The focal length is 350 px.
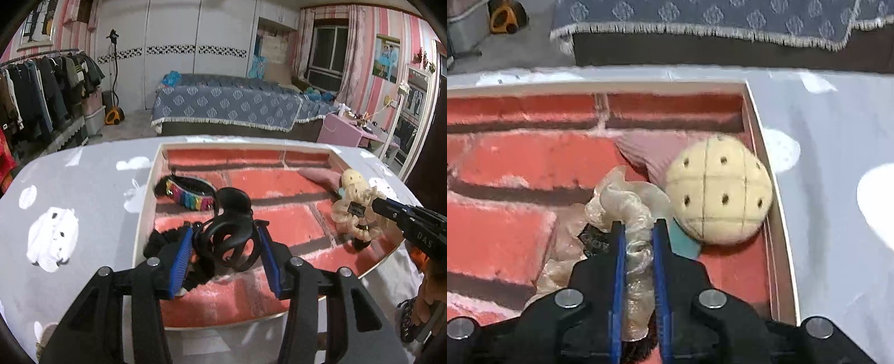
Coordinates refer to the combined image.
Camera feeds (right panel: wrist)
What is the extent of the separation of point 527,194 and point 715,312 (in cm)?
18.9

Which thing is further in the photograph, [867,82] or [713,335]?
[867,82]

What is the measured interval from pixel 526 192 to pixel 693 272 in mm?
174

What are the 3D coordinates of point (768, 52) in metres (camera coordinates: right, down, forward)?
(0.427, -0.535, 1.369)

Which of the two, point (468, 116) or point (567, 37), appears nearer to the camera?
point (468, 116)

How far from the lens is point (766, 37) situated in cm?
131.3

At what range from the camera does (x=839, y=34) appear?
1299 millimetres

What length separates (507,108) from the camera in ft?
0.956

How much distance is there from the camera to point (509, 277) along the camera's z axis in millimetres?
178

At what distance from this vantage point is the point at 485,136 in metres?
0.274

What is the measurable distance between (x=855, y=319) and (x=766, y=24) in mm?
1357

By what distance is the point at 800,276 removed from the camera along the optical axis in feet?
0.575

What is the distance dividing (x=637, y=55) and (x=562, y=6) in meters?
0.373

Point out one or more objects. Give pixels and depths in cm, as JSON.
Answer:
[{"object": "cream organza scrunchie", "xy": [628, 204], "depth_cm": 12.9}]

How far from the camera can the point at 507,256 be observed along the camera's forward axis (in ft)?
0.619

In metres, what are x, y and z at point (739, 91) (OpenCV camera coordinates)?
(0.056, -0.072, 0.271)

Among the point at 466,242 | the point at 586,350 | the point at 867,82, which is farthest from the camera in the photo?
the point at 867,82

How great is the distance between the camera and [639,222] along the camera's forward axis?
0.399 ft
